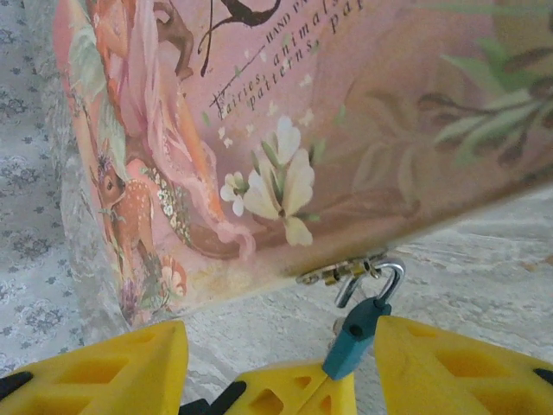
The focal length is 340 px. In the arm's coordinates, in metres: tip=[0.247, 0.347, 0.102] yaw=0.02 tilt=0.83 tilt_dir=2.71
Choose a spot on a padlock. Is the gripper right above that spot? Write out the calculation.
Padlock: pixel (356, 335)
Going straight down, the gripper lands at: (355, 297)
Offset right in the image: about 0.004 m
Offset up in the image: about -0.010 m
Image right, in the arm's axes = (cos(yaw), sin(yaw)) = (cos(0.02), sin(0.02)) = (1.000, 0.020)
Image up, in the arm's axes = (-sin(yaw), cos(yaw)) = (-0.020, 1.000)
Move = offset right * image right + offset up * image up = 0.004 * (1.000, 0.020) + (-0.010) * (-0.020, 1.000) = (0.004, -0.010) m
Target = tip + move = (0.247, 0.347) + (0.004, -0.010) = (0.251, 0.337) m
Distance to move = sqrt(0.004^2 + (-0.010)^2) = 0.011 m
Lined up (within 0.02 m)? 0.011 < 0.02, so yes
